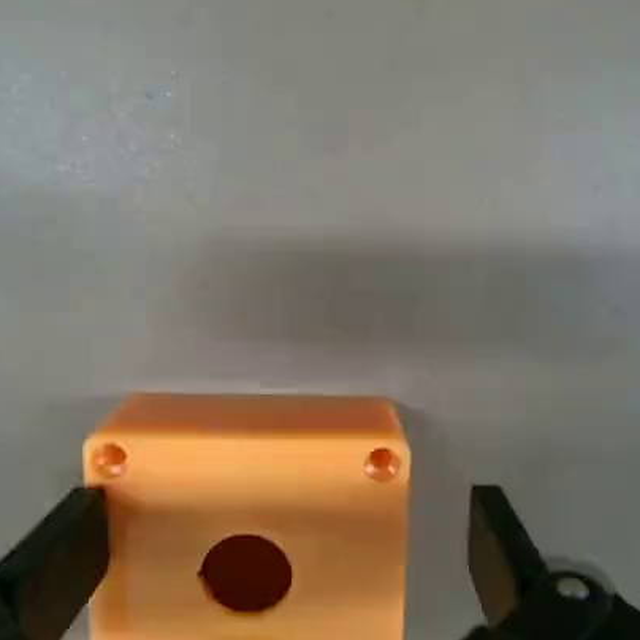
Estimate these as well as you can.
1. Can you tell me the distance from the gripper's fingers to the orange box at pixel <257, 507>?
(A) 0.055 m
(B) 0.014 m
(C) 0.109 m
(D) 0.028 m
B
